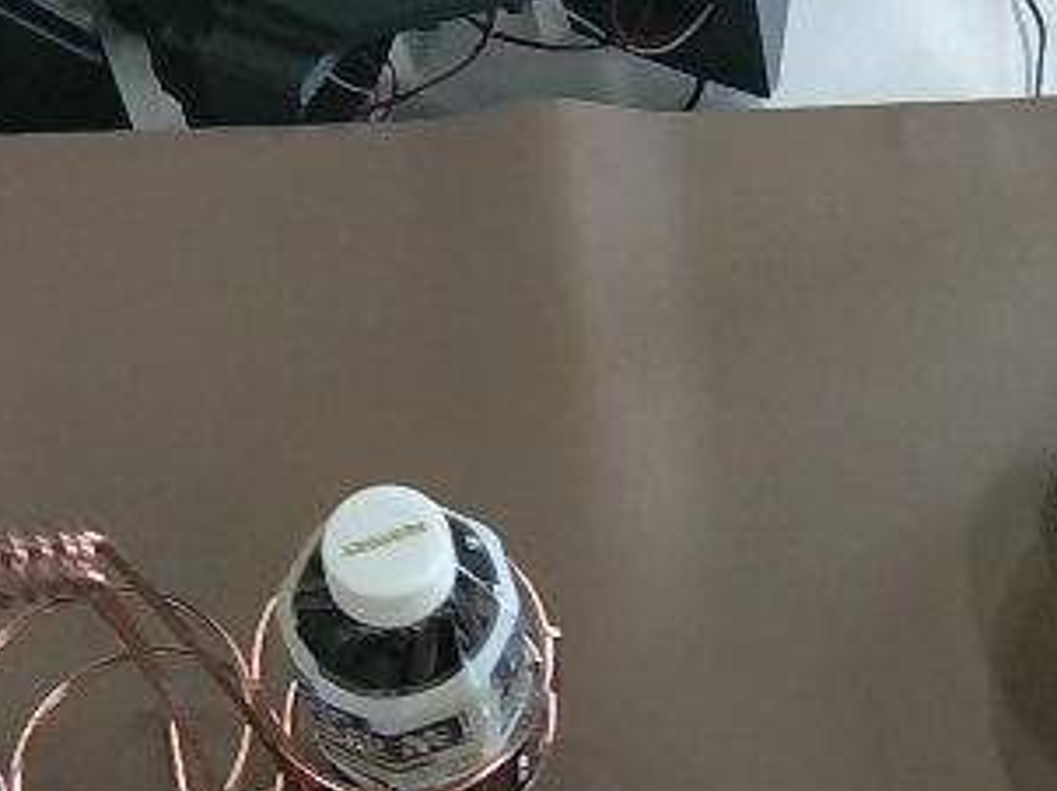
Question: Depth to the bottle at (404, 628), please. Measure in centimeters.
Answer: In this image, the depth of the bottle at (404, 628) is roughly 37.8 centimeters.

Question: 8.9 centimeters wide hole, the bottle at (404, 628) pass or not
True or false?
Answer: True

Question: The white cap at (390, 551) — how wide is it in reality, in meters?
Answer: The white cap at (390, 551) is roughly 0.030 meters across.

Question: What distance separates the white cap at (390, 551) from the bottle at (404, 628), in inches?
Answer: The vector from the white cap at (390, 551) to the bottle at (404, 628) has a length of 0.7 inches.

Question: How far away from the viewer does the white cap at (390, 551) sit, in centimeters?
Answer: The white cap at (390, 551) lies at roughly 37.3 centimeters from the camera.

